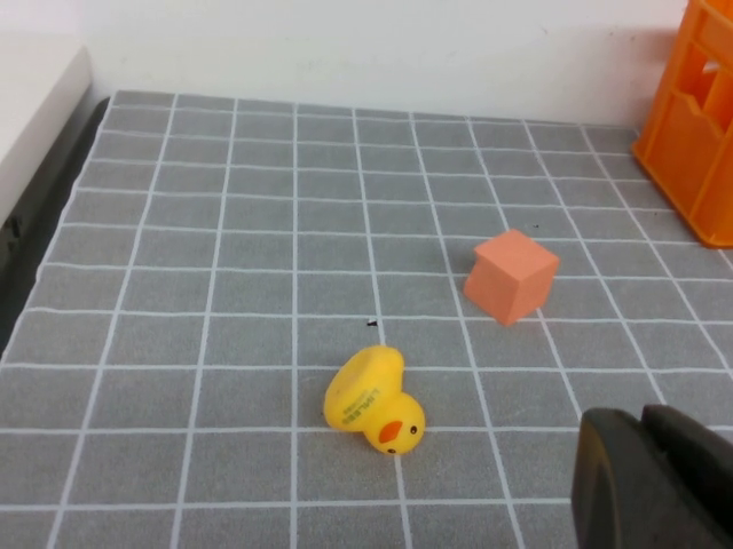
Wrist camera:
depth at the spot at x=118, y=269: 41.2 cm
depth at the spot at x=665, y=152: 52.2 cm
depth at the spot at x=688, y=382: 38.4 cm
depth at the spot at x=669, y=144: 51.6 cm
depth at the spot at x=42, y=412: 33.0 cm
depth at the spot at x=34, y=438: 31.9 cm
